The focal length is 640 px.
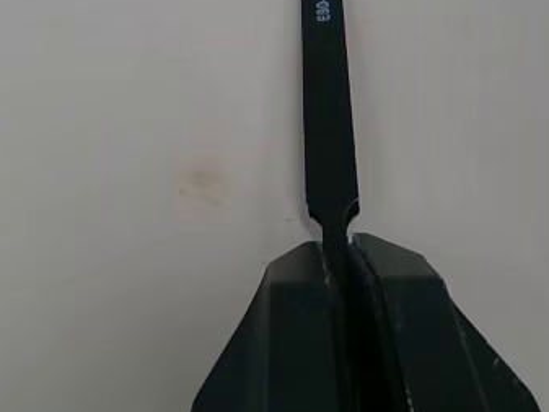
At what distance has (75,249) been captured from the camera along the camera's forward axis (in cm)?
11.2

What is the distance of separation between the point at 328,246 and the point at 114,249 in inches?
1.44

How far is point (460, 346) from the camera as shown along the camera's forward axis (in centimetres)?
6.6

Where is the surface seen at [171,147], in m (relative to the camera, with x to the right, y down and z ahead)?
(-0.020, -0.011, 0.122)

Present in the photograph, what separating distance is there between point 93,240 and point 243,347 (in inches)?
2.06

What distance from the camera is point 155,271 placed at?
0.353 feet

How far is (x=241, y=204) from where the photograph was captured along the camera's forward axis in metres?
0.114

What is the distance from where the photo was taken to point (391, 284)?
0.073 m

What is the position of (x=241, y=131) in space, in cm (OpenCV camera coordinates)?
(-0.6, -1.4, 12.3)

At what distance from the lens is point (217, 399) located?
0.211 ft

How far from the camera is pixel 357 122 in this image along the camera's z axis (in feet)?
0.399

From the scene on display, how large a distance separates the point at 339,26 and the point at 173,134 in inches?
1.60

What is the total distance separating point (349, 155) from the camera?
115 mm

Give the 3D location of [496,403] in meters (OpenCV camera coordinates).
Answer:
(0.022, 0.019, 0.063)

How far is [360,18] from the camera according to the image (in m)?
0.137
